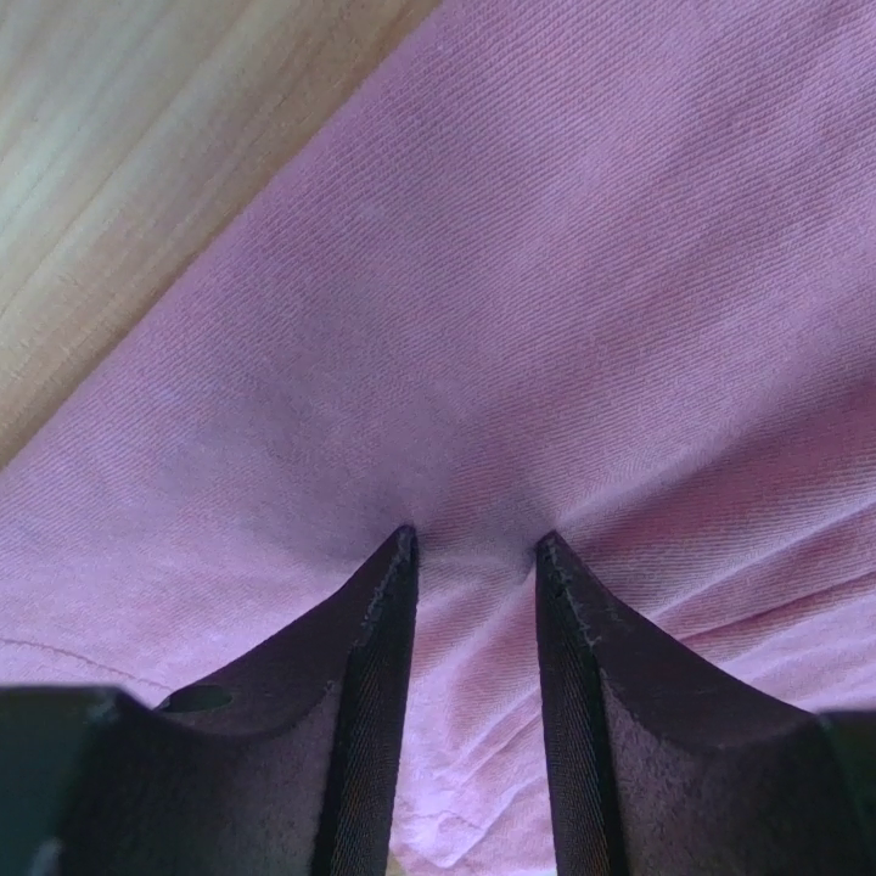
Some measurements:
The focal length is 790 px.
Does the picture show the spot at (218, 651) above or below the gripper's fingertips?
Below.
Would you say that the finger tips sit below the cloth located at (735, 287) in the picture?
Yep.
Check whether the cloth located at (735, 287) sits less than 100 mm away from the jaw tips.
Yep.
